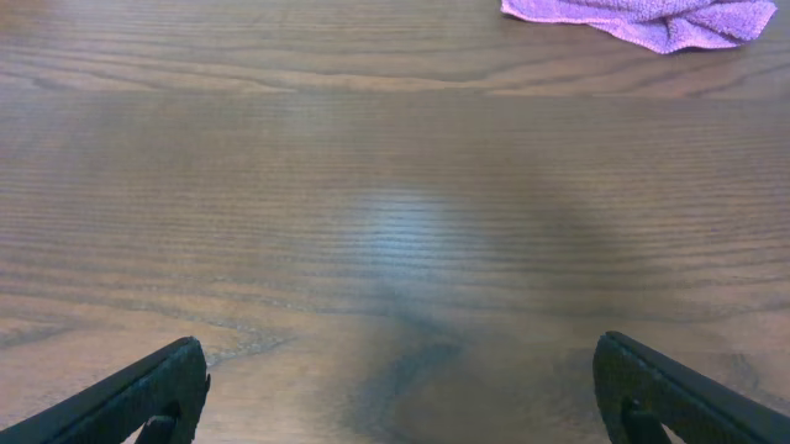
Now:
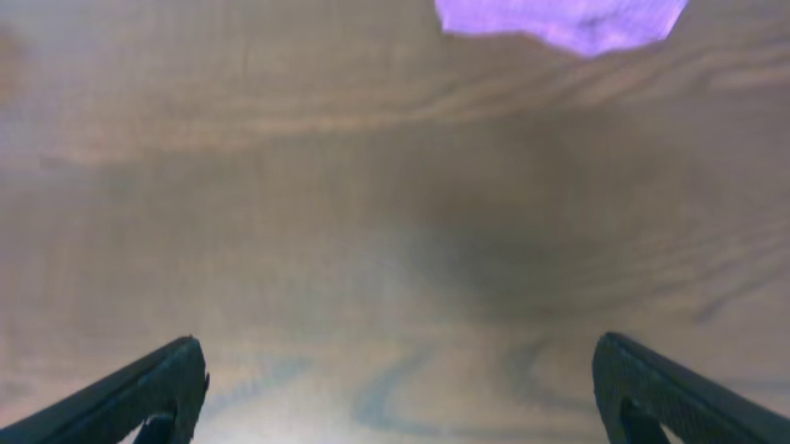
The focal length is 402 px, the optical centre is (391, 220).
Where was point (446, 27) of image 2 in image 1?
[504, 11]
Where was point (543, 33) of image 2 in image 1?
[611, 29]
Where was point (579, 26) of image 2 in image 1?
[652, 23]
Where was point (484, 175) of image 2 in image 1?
[542, 153]
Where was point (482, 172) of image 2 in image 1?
[539, 149]
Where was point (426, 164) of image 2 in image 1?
[473, 134]
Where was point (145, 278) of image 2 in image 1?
[114, 213]
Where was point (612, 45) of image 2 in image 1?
[691, 43]
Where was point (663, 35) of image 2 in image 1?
[753, 35]
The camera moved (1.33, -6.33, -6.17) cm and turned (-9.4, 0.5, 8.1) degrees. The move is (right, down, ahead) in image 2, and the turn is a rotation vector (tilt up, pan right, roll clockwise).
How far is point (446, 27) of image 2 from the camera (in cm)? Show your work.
Same point in image 1: (504, 11)
Lens distortion: small
With the camera's turn undone = (504, 11) rotated by (9.4, -0.5, -8.1) degrees = (474, -97)
Shift in y = -97 - 27 = -124 px
Pixels from centre = -97 - 220 = -317 px
Depth = (focal length * move down - pixels from centre * move ahead) / shift = (402 * (-6.33) - (-317) * (-6.17)) / (-124) = (-2544.66 - 1955.89) / (-124) = -4500.55 / (-124) = 36.3 cm
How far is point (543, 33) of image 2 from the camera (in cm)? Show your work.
Same point in image 1: (611, 29)
Lens distortion: small
With the camera's turn undone = (611, 29) rotated by (9.4, -0.5, -8.1) degrees = (593, -92)
Shift in y = -92 - 33 = -125 px
Pixels from centre = -92 - 220 = -312 px
Depth = (focal length * move down - pixels from centre * move ahead) / shift = (402 * (-6.33) - (-312) * (-6.17)) / (-125) = (-2544.66 - 1925.04) / (-125) = -4469.7 / (-125) = 35.8 cm
